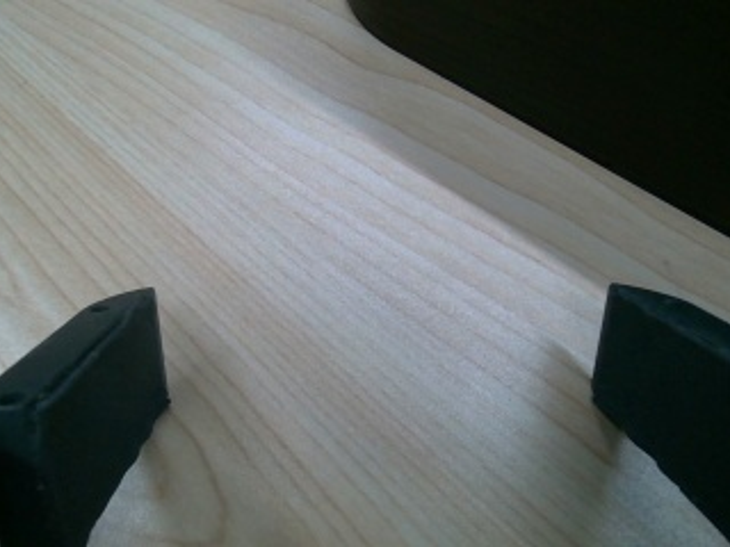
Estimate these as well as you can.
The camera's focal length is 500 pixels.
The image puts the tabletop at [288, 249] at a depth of 0.114 metres.
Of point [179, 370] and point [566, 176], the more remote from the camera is point [566, 176].
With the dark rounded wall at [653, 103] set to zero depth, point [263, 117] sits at 0.022 metres.
